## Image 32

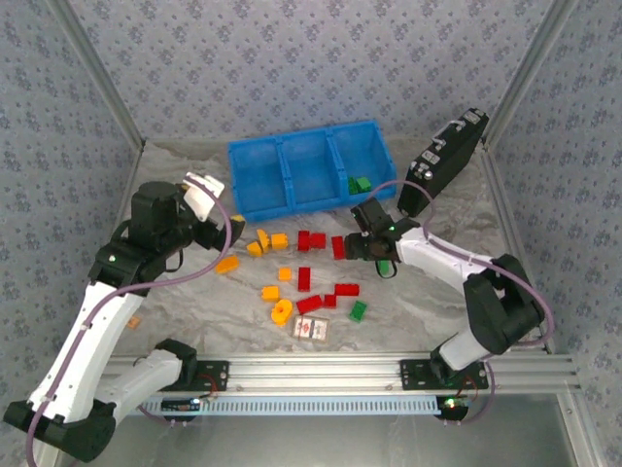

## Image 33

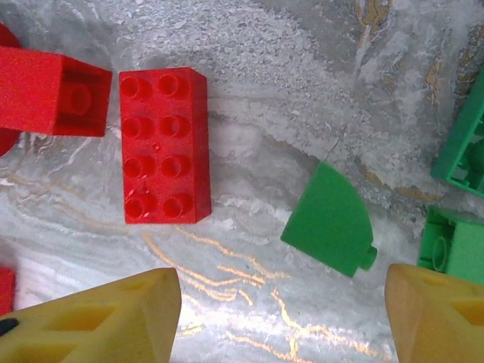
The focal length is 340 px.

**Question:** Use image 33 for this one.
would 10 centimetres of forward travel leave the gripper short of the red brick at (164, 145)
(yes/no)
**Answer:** No.

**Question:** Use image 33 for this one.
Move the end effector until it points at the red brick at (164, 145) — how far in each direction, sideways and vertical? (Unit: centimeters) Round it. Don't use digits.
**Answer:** Left: five centimetres and up: two centimetres.

